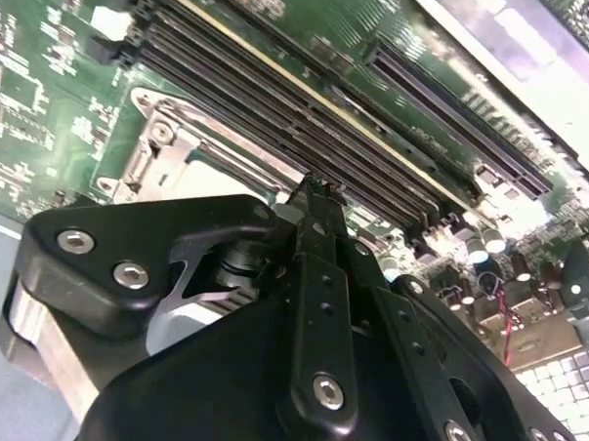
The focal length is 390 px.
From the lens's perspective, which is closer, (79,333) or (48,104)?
(79,333)

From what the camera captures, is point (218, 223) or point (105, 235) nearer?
point (105, 235)

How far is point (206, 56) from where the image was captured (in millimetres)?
135

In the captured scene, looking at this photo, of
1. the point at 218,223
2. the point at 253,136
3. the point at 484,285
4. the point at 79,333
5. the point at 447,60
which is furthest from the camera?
the point at 484,285

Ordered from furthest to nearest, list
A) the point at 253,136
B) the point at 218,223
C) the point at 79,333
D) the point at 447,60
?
the point at 253,136 → the point at 447,60 → the point at 218,223 → the point at 79,333

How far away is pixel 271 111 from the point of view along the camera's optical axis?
0.15 meters

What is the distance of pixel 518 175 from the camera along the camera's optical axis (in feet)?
0.48

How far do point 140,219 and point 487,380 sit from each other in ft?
0.28

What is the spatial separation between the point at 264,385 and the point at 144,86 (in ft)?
0.42

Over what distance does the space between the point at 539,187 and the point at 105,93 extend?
0.17m

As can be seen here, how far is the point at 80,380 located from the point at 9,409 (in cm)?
15.0

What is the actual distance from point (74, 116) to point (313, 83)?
0.10 m

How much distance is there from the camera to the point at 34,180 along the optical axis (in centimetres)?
19.0

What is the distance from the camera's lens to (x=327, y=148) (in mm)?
156

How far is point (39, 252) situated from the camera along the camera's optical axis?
0.07 m

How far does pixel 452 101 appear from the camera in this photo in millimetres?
133

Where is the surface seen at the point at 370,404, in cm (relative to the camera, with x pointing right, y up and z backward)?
(1.4, -3.4, -7.2)

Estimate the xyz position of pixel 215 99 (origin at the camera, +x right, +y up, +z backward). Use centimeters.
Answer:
(-3.0, 4.6, -14.7)

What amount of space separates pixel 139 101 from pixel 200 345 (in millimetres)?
118

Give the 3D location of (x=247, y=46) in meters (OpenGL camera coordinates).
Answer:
(-0.016, 0.058, -0.129)

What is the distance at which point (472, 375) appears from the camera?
3.64 inches

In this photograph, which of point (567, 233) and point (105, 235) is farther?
point (567, 233)

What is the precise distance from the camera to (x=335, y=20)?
125mm
